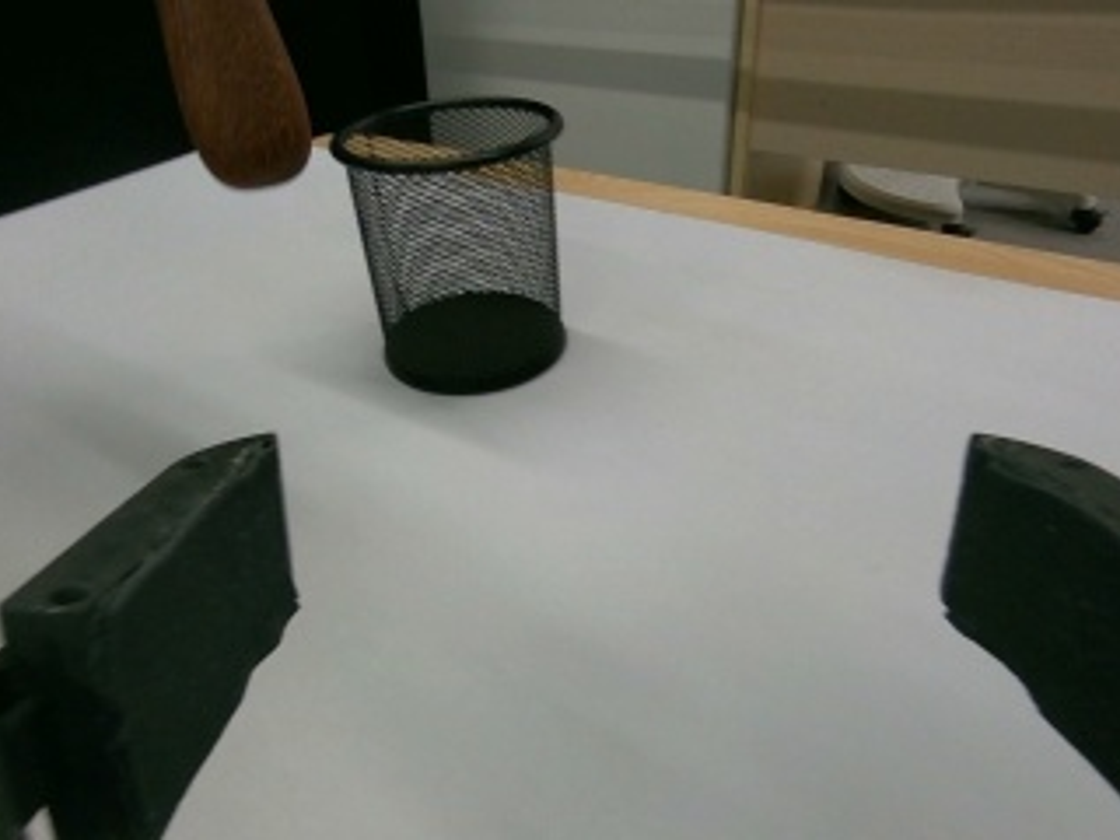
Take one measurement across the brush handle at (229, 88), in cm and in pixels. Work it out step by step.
Real span ~ 2.9 cm
Edges: (179, 105), (292, 67)
Span in the image = sqrt((292 - 179)**2 + (105 - 67)**2) = 119 px
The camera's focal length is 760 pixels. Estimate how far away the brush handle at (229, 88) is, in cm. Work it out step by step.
Distance from the camera = focal length * real span / span in the image = 760 * 2.9 / 119 = 18.5 cm
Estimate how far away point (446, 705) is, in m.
0.20
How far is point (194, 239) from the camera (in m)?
0.48
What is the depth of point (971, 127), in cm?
125.8
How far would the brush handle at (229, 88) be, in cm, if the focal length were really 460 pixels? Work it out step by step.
Distance from the camera = focal length * real span / span in the image = 460 * 2.9 / 119 = 11.2 cm
